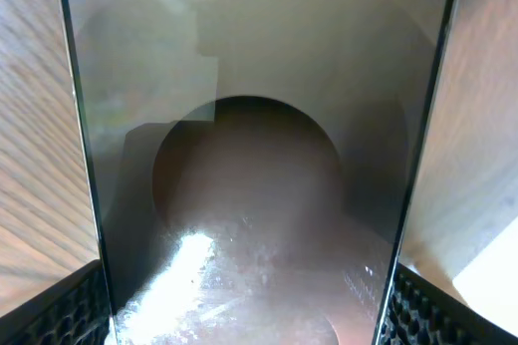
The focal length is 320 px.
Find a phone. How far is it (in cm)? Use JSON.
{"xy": [255, 87], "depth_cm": 7.4}
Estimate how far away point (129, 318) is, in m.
0.09
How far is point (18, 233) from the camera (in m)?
0.16
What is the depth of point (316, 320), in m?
0.09
